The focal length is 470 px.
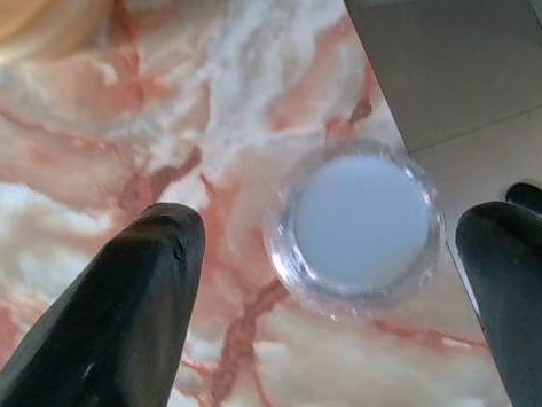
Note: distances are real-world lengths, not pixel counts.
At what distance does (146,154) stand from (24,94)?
0.08 meters

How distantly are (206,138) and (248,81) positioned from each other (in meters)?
0.04

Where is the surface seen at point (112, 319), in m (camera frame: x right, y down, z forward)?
(-0.021, 0.015, 0.064)

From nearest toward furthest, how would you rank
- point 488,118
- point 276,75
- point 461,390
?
point 461,390, point 276,75, point 488,118

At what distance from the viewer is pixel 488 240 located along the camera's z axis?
0.09 m

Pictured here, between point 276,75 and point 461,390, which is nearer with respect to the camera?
point 461,390

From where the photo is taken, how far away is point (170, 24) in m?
0.25

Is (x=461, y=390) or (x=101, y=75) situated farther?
(x=101, y=75)

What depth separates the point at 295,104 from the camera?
0.23m

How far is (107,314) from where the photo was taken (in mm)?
65

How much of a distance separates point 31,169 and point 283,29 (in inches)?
5.95

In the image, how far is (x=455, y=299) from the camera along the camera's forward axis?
0.681 feet

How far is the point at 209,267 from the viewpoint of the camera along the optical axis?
9.14 inches

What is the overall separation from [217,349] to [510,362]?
6.57 inches

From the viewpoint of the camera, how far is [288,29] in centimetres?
23.7

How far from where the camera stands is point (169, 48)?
0.25m

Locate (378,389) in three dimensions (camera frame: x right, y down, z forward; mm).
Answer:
(49, 84, 210)

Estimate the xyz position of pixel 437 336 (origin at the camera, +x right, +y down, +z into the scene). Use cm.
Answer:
(7.5, 6.0, 20.7)

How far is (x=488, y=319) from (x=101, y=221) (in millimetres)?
203

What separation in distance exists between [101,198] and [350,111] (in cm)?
13.4

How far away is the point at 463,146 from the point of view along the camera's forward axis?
901 millimetres

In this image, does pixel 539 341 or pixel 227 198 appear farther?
pixel 227 198

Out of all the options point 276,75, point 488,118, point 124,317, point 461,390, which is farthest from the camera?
point 488,118
